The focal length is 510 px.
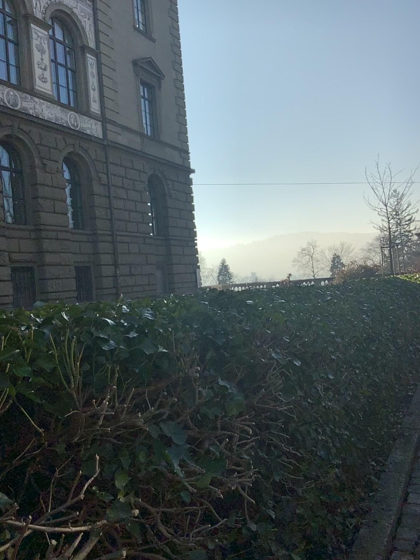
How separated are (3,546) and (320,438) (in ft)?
6.73

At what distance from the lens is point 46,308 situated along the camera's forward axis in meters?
1.23

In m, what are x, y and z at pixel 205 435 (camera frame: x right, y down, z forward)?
(-0.02, 0.51, 1.67)

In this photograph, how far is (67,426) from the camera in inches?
50.4

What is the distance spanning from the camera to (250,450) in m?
1.90

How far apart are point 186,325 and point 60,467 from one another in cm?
69

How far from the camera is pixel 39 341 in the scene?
3.75ft

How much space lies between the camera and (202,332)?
5.96ft

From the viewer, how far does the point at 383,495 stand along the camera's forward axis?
330 cm

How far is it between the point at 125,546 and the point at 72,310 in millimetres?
566

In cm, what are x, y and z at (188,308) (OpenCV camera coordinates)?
(-8, 10, 185)

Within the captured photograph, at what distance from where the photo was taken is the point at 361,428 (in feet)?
12.9

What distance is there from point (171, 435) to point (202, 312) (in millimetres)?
569

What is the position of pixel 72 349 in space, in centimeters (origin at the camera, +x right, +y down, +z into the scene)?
(-32, 16, 120)

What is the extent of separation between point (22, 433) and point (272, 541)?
3.34ft

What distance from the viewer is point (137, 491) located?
4.55ft

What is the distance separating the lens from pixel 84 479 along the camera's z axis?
123 cm

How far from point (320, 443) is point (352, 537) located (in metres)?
0.61
